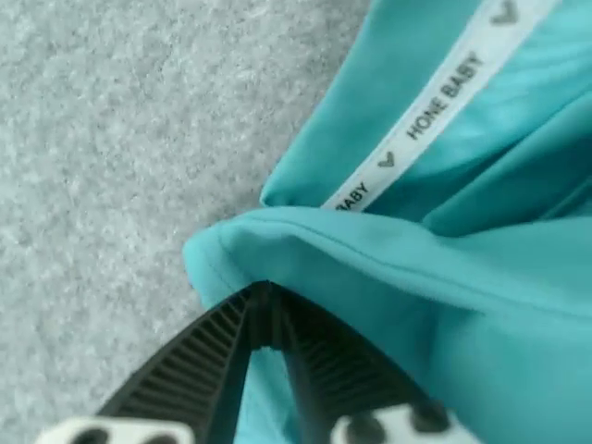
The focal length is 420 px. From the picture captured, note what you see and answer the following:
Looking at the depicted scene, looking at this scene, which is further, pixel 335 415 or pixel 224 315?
pixel 224 315

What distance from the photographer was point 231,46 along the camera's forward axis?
5.93 inches

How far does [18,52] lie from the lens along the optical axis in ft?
0.580

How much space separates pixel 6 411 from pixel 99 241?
0.075 meters

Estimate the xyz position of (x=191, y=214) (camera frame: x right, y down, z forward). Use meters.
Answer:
(-0.037, -0.003, 0.147)

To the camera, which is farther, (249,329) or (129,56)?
(129,56)

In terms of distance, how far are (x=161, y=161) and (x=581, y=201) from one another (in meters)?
0.132

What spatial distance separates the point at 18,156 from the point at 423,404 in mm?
175

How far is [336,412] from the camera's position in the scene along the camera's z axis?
8.0 cm

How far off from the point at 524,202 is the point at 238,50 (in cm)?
10.6

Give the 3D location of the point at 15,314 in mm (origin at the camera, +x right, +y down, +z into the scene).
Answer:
(-108, 36, 162)

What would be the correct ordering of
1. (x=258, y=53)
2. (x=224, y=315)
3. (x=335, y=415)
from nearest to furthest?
(x=335, y=415) < (x=224, y=315) < (x=258, y=53)

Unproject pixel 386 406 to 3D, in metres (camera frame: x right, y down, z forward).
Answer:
(0.018, 0.035, 0.080)

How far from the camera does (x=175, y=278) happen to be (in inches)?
5.76

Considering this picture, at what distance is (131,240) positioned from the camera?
0.152 metres

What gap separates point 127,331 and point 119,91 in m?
0.090

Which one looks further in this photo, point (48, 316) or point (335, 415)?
point (48, 316)

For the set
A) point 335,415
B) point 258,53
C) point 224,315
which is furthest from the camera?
point 258,53

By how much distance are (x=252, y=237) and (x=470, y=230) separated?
6.3 cm

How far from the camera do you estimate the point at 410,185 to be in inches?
4.58

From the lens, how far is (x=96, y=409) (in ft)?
0.489

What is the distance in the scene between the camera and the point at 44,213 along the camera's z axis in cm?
16.3

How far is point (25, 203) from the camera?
6.56 inches
